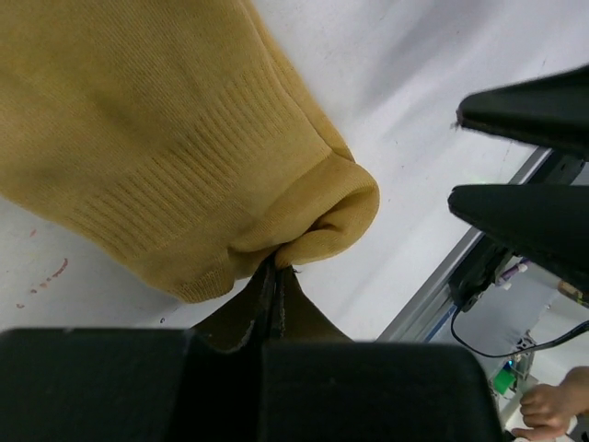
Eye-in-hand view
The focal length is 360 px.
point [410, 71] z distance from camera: 15.8 cm.
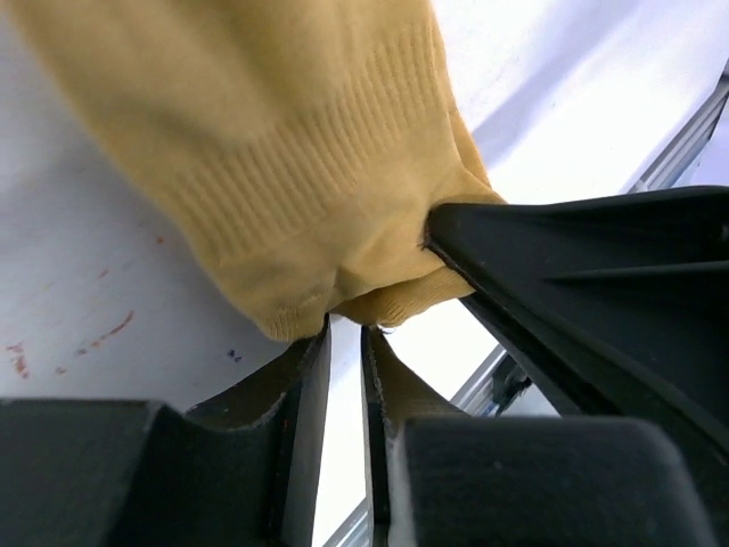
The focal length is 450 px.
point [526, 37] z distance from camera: 15.3 cm.
